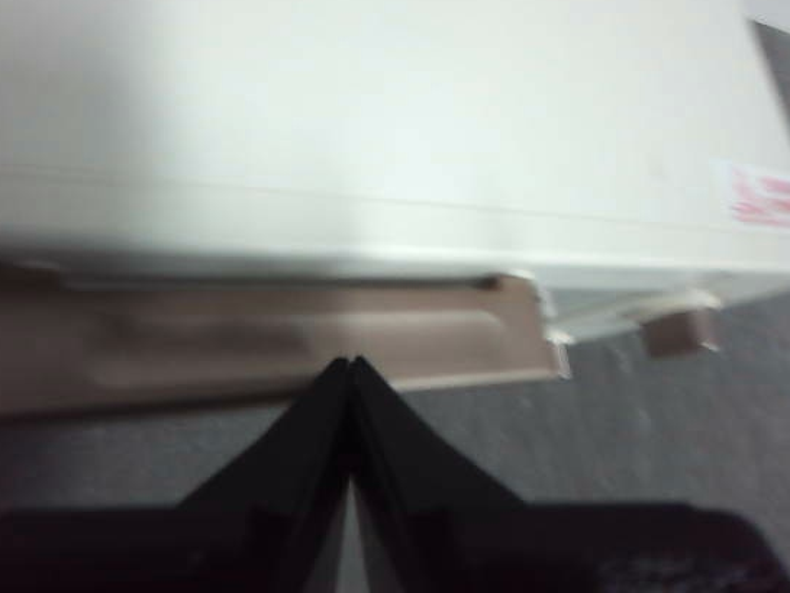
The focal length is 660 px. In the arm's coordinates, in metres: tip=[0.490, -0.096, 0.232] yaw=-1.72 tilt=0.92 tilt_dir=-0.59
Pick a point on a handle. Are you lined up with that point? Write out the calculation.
Handle: pixel (252, 351)
Where the gripper would land if lowered vertically: (117, 498)
Error right in the picture ≈ -0.014 m (measured parallel to the ground, though from here the point appears right of the landing spot)
Error up in the picture ≈ 0.012 m
Picture right, in the arm's axes = (cos(yaw), sin(yaw)) = (cos(-1.72), sin(-1.72)) = (-0.149, -0.989)
Picture up, in the arm's axes = (-sin(yaw), cos(yaw)) = (0.989, -0.149)
Move = error right · picture right + error up · picture up = -0.014 · (-0.149, -0.989) + 0.012 · (0.989, -0.149) = (0.014, 0.012) m
Goal = tip + move = (0.490, -0.096) + (0.014, 0.012) = (0.504, -0.084) m
Distance to move = √(0.014² + 0.012²) = 0.018 m
Lined up (within 0.02 m)? 0.018 < 0.02, so yes
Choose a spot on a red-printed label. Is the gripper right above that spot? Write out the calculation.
Red-printed label: pixel (761, 195)
Where the gripper would land if lowered vertically: (117, 498)
Error right in the picture ≈ 0.169 m
Error up in the picture ≈ 0.092 m
Picture right, in the arm's axes = (cos(yaw), sin(yaw)) = (cos(-1.72), sin(-1.72)) = (-0.149, -0.989)
Picture up, in the arm's axes = (-sin(yaw), cos(yaw)) = (0.989, -0.149)
Move = error right · picture right + error up · picture up = 0.169 · (-0.149, -0.989) + 0.092 · (0.989, -0.149) = (0.066, -0.181) m
Goal = tip + move = (0.490, -0.096) + (0.066, -0.181) = (0.556, -0.277) m
Distance to move = √(0.066² + (-0.181)²) = 0.193 m
Lined up (within 0.02 m)? 0.193 ≥ 0.02, so no
